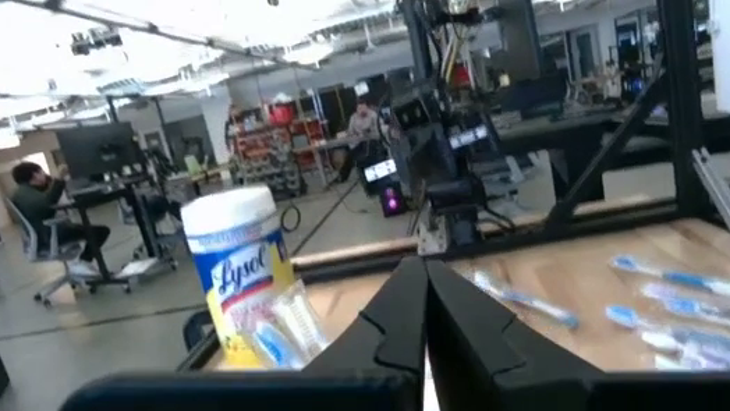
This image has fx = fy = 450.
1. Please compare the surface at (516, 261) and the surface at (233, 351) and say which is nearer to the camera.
Looking at the surface at (516, 261) and the surface at (233, 351), the camera sits closer to the surface at (233, 351).
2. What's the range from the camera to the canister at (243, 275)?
The distance between the lens and the canister at (243, 275) is 52.9 cm.
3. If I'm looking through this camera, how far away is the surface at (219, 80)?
The z-distance from the camera to the surface at (219, 80) is 534.7 cm.
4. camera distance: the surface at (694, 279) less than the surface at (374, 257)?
yes
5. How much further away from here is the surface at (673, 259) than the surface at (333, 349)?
Along the viewing axis, the surface at (673, 259) lies beyond the surface at (333, 349) by 52.7 cm.
